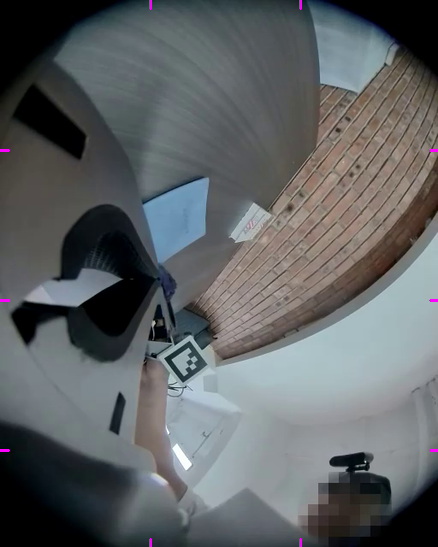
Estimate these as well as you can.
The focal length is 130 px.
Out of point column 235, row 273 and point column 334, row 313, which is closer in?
point column 334, row 313
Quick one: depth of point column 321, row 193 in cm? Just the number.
45.5
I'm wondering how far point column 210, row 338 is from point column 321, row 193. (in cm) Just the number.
134.8
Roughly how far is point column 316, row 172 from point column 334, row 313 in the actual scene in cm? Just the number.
72.1
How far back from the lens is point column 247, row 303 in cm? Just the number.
91.8
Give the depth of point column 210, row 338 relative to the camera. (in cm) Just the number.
116.5
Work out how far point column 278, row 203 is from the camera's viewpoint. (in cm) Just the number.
57.8
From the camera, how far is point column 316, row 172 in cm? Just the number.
42.1
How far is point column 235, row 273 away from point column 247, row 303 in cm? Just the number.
24.1
